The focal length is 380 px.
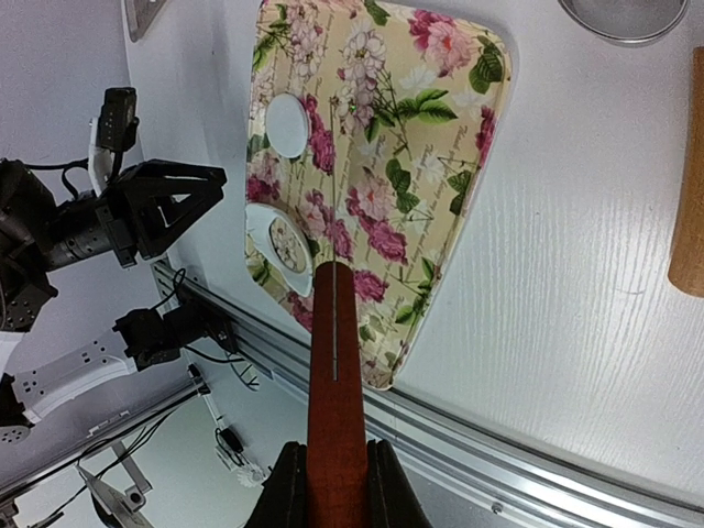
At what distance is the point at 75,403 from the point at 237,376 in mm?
385

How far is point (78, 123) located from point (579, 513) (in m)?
0.852

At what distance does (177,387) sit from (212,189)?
2.223 ft

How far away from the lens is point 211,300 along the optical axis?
571 mm

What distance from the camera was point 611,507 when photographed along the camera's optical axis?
0.191 metres

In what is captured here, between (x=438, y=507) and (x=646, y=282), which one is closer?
(x=646, y=282)

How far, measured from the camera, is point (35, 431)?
0.553 metres

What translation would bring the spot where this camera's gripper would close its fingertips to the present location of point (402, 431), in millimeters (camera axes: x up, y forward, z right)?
(-107, 240, 53)

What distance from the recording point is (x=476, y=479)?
282 mm

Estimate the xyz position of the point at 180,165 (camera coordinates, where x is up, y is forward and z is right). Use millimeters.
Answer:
(92, 324, -152)

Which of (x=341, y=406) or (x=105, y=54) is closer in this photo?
(x=341, y=406)

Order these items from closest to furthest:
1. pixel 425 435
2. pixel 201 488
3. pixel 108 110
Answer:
pixel 108 110 → pixel 425 435 → pixel 201 488

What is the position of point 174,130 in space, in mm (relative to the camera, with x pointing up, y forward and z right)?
(189, 477, -239)

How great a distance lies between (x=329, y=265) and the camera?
13.8 cm

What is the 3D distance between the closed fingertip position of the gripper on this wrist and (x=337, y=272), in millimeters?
64

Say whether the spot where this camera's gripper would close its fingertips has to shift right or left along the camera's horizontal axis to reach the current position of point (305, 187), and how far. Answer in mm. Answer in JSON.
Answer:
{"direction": "left", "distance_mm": 35}

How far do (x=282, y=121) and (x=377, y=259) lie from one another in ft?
0.457

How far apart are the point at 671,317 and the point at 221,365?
680mm

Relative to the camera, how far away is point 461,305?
24.9cm

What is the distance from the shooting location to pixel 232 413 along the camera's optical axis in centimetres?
75.9

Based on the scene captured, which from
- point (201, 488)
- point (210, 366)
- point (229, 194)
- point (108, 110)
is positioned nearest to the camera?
point (108, 110)

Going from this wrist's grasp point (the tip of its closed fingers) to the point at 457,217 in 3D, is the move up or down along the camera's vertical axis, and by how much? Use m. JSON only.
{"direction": "up", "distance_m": 0.079}

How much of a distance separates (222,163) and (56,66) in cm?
43.4

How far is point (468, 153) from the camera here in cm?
20.2

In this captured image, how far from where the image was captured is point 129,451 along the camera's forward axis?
0.709 metres

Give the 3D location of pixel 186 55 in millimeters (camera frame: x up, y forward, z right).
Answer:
(255, 388, -192)
